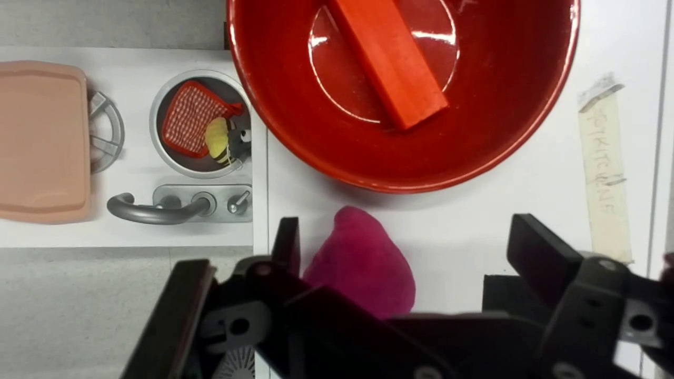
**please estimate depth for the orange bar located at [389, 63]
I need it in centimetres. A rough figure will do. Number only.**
21

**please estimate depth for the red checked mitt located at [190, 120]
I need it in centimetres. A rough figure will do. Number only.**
60

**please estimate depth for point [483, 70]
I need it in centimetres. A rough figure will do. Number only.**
22

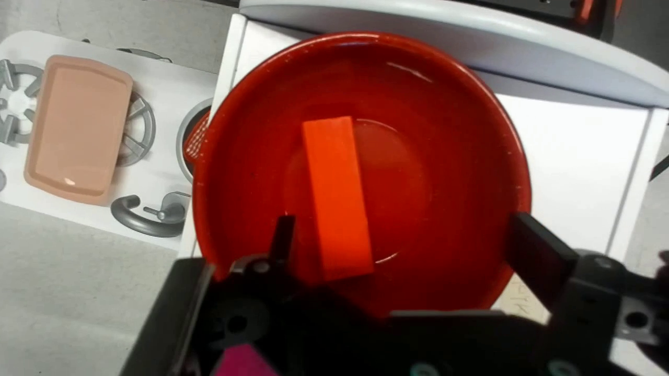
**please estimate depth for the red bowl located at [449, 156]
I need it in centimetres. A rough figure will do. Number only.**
20

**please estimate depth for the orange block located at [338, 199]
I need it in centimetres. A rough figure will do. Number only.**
22

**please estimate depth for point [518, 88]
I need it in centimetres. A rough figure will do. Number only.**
22

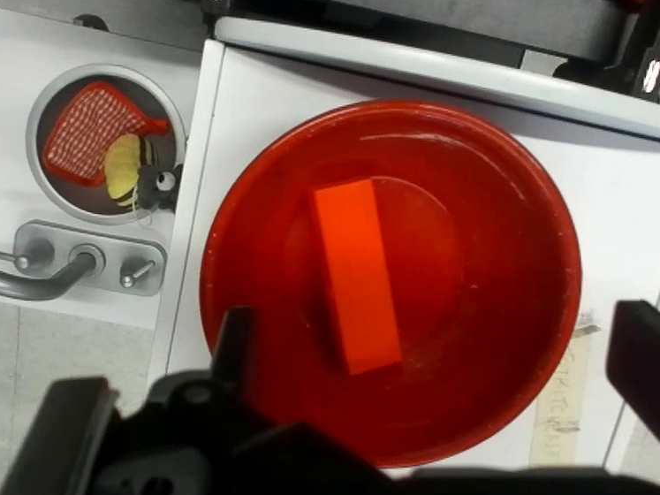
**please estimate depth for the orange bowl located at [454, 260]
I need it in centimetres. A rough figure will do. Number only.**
32

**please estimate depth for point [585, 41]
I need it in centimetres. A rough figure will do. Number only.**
43

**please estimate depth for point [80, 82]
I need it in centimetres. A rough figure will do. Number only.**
65

